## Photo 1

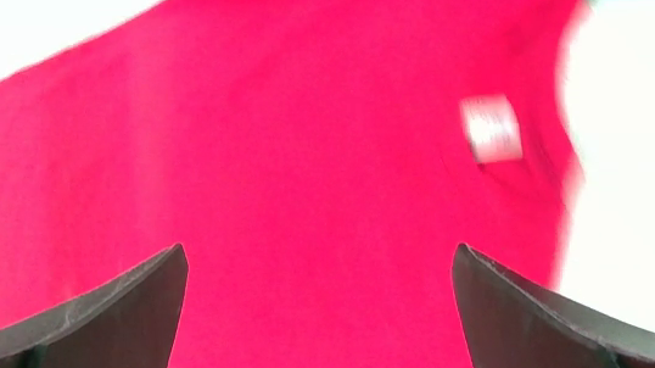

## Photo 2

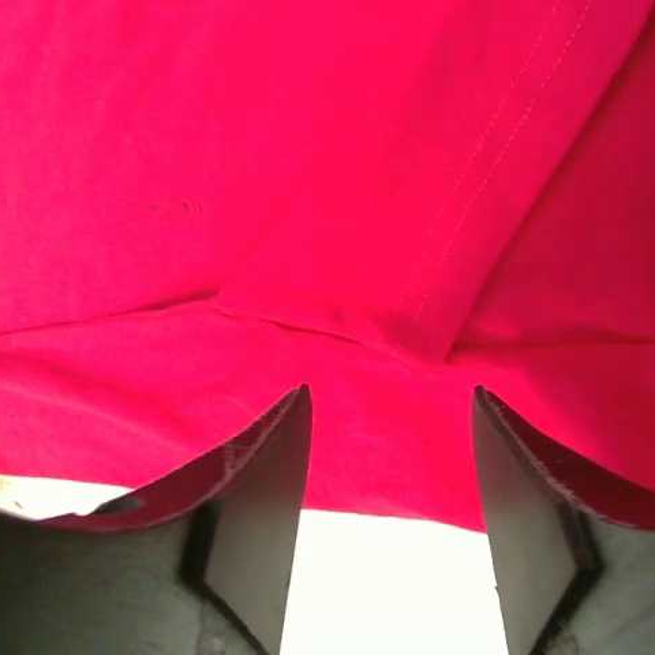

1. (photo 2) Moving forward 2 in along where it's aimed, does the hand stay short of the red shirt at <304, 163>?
yes
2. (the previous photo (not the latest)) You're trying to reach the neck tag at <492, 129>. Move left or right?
right
